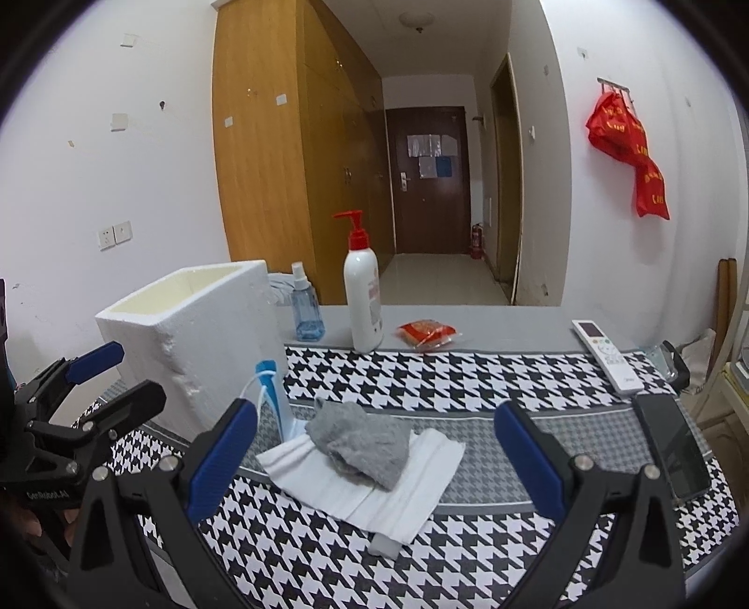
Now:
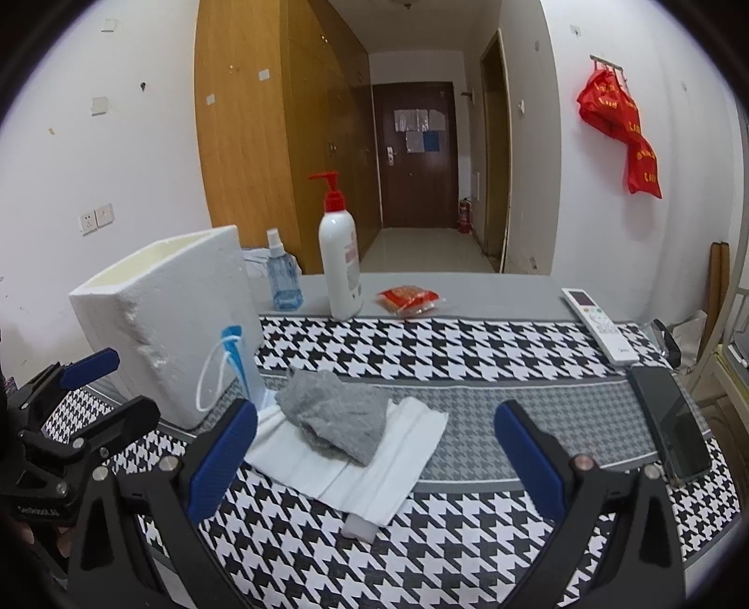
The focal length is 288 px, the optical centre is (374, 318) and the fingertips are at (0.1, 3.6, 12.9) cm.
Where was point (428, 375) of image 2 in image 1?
[446, 407]
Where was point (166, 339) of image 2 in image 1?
[199, 369]
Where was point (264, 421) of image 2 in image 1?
[294, 449]
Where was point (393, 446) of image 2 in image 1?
[416, 473]
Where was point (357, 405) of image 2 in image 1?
[382, 436]
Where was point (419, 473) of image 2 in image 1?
[439, 497]
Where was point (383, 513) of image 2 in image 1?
[406, 533]
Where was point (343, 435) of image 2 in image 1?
[370, 462]
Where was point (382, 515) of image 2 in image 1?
[405, 535]
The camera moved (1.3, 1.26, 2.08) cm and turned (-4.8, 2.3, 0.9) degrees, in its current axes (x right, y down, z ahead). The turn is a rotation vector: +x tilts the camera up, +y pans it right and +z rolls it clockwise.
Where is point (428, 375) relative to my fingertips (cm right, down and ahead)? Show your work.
Same point in image 1: (446, 407)
Lens distortion: small
Corrected for the turn = (446, 407) rotated by (4.8, -2.3, -0.9) degrees = (434, 379)
Shift in x = 434 − 428 = 6 px, too small to triangulate
Depth ≈ 29.2 cm
Right of the camera ≈ 5.6 cm
Down from the camera ≈ 5.9 cm
Offset = (right, down, depth) − fingertips = (5.6, 5.9, 29.2) − (0.1, 3.6, 12.9) = (5.5, 2.3, 16.3) cm
Between the fingers? no
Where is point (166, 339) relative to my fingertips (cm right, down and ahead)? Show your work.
Same point in image 1: (199, 369)
Lens distortion: too large to triangulate
Depth ≈ 20.3 cm
Right of the camera ≈ -18.3 cm
Down from the camera ≈ 1.8 cm
Offset = (right, down, depth) − fingertips = (-18.3, 1.8, 20.3) − (0.1, 3.6, 12.9) = (-18.4, -1.8, 7.4) cm
Between the fingers? no
